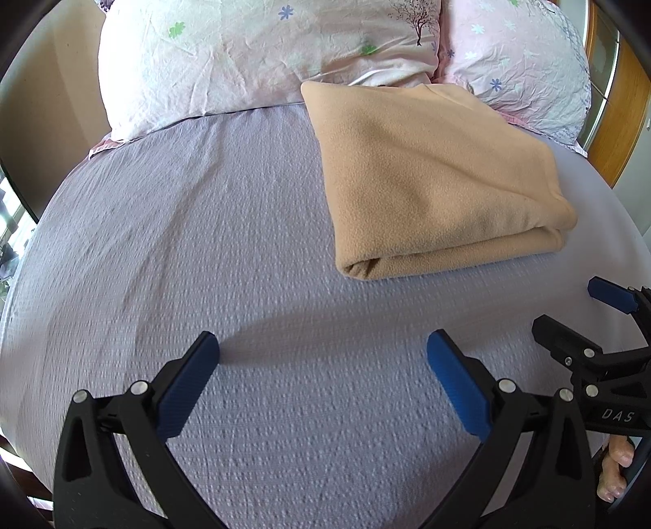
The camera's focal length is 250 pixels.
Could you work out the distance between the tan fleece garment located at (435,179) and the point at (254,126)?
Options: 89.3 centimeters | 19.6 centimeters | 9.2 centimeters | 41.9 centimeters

19.6 centimeters

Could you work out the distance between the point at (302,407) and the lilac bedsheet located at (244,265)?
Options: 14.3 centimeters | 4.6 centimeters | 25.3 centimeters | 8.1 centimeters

8.1 centimeters

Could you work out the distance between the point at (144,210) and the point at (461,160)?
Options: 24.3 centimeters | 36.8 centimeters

24.3 centimeters

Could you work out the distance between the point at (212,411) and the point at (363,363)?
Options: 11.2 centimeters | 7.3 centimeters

7.3 centimeters

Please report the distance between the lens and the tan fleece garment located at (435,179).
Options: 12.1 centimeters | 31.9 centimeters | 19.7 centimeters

12.1 centimeters

